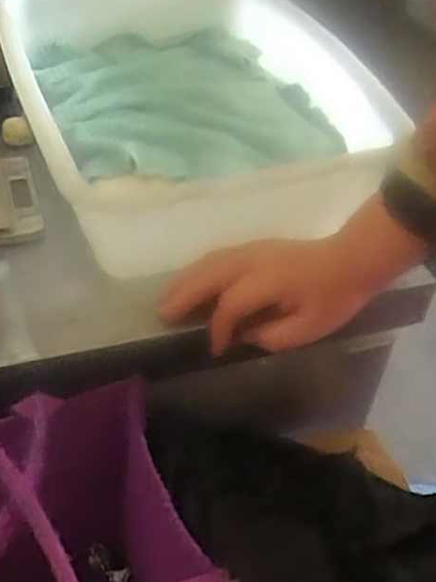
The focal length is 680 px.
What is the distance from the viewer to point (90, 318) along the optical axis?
47.9 cm

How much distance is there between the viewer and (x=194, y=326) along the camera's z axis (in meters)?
0.48

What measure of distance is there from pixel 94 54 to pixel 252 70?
0.16 meters

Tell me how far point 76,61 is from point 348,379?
1.283 feet

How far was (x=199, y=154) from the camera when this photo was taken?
57.3cm

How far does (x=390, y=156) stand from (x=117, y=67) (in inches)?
11.45

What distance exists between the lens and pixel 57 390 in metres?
0.47

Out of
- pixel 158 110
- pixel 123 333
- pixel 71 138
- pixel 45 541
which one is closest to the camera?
pixel 45 541

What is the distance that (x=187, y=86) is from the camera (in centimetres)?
63.4

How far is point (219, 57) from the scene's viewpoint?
2.213 ft

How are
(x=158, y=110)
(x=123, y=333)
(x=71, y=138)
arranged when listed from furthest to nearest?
(x=158, y=110) → (x=71, y=138) → (x=123, y=333)

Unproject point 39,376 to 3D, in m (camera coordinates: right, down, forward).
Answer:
(-0.120, 0.058, 0.456)

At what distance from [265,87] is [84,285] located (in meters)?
0.28

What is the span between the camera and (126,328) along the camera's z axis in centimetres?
47.3

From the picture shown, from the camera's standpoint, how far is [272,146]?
58.9 centimetres

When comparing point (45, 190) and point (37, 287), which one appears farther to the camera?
point (45, 190)

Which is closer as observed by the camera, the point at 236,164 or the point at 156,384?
the point at 156,384

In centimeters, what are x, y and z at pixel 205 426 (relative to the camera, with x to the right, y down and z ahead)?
(-1.0, 11.1, 55.5)

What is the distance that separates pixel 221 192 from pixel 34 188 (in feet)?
0.60

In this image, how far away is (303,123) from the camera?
60.4 cm

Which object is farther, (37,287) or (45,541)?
(37,287)

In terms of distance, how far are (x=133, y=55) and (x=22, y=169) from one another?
6.72 inches

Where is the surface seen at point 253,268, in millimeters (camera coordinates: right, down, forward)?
(25, -16, 478)
